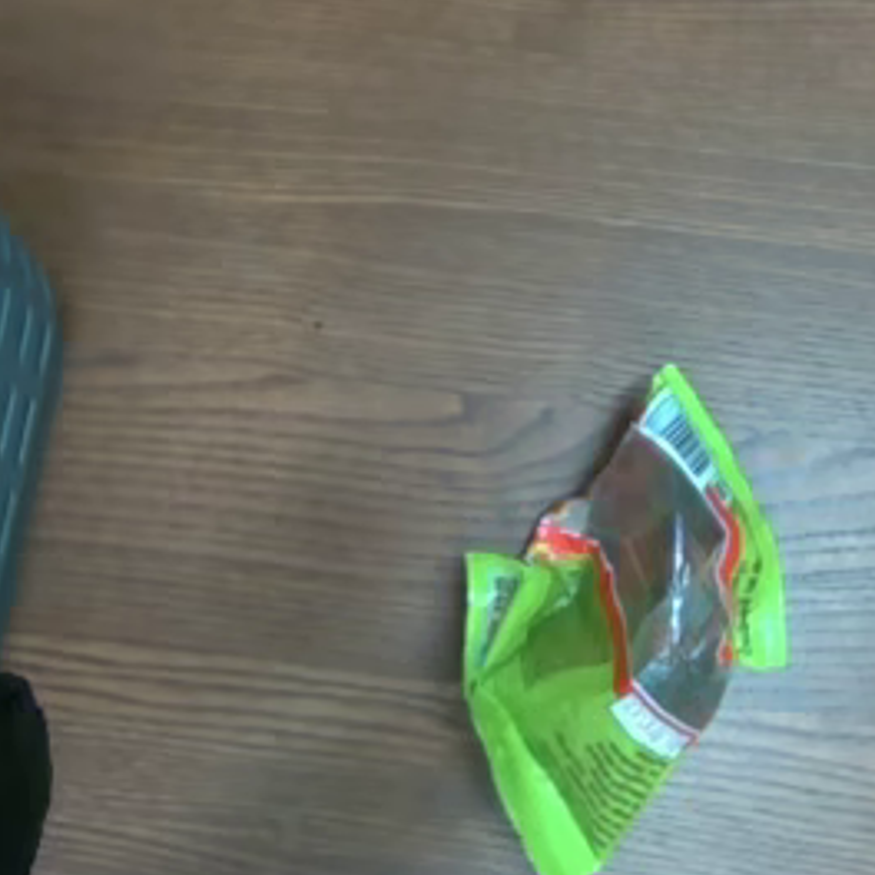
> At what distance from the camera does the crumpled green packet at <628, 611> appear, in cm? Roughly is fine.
41 cm.
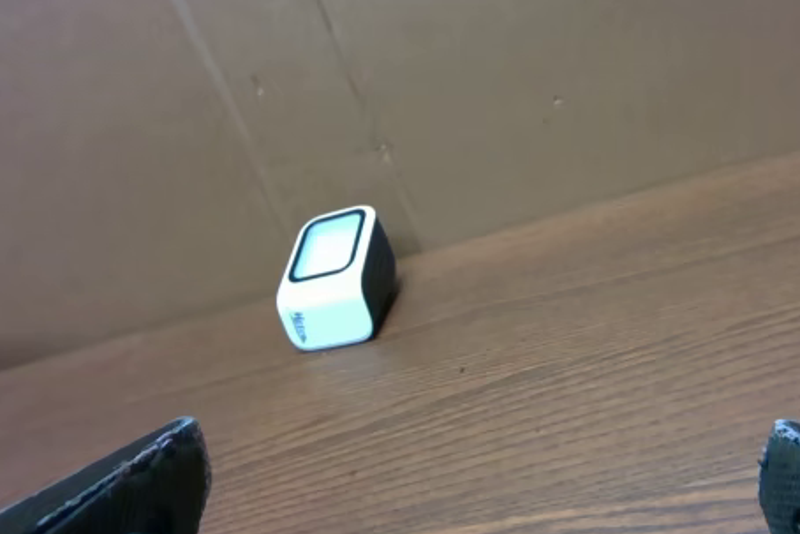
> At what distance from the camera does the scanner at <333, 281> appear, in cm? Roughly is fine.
52 cm.
